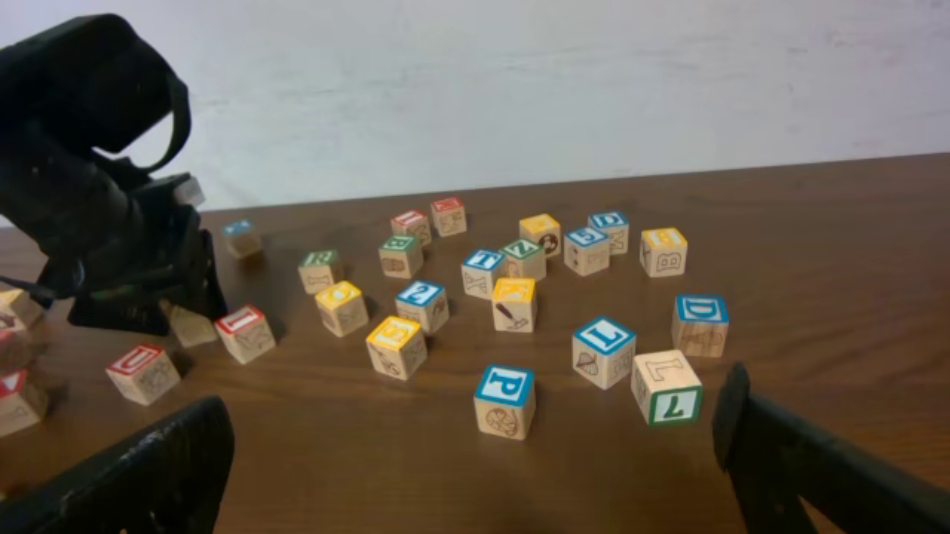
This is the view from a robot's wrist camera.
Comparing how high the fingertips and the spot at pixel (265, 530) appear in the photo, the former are higher.
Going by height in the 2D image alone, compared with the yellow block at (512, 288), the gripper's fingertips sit lower.
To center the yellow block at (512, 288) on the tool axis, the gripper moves 3.1 centimeters to the right and 9.9 centimeters down.
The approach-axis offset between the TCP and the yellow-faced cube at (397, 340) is 21.2 centimeters.
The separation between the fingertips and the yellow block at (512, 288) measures 27.7 centimeters.
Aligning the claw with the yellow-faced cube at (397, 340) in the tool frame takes 5.2 centimeters to the left and 11.6 centimeters down.
